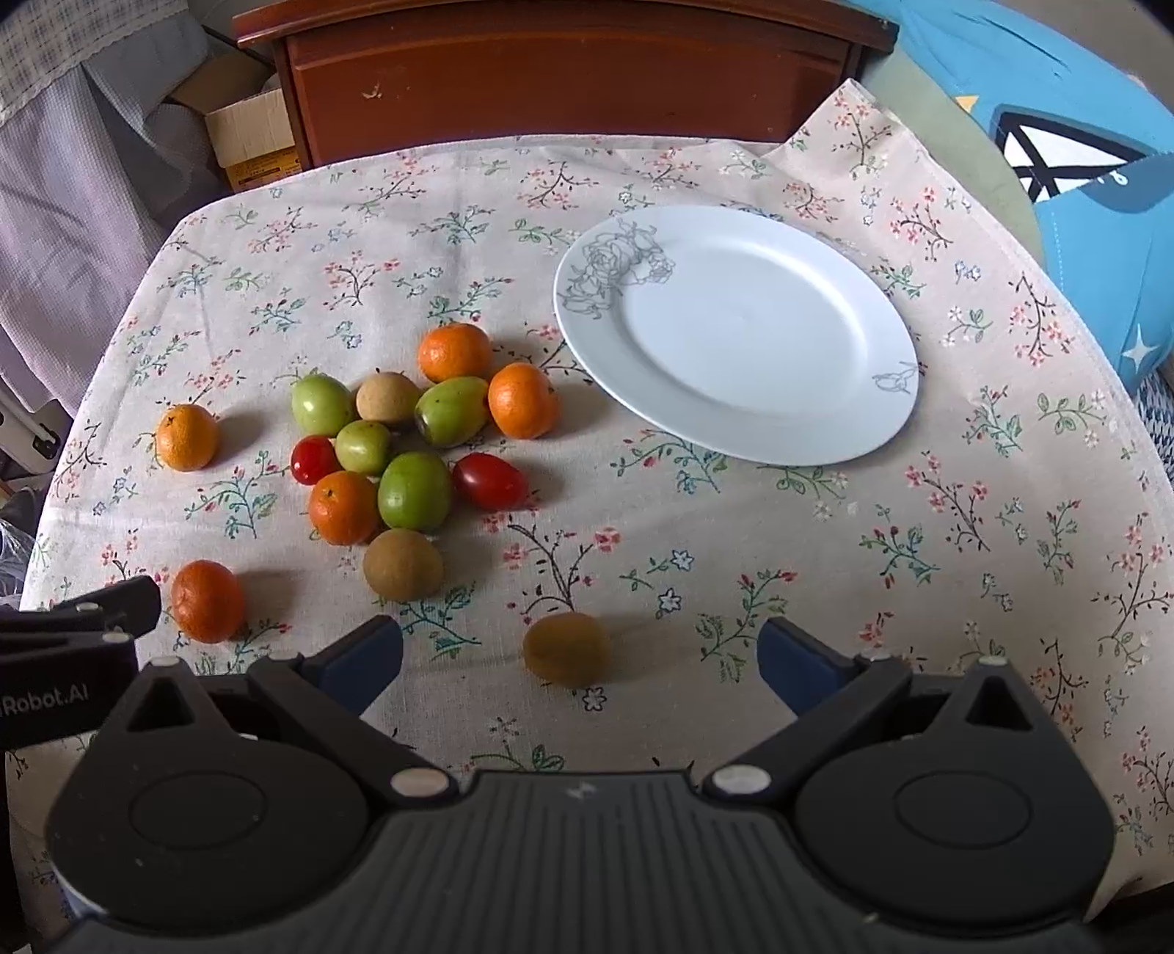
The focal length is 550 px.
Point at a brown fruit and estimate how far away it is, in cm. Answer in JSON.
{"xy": [564, 647], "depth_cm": 17.4}
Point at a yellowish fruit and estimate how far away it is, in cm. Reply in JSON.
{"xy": [401, 561], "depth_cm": 18.6}
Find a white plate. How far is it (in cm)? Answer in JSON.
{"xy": [727, 326], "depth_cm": 27.7}
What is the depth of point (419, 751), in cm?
17.0
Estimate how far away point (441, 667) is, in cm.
18.7
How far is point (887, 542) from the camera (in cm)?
21.9
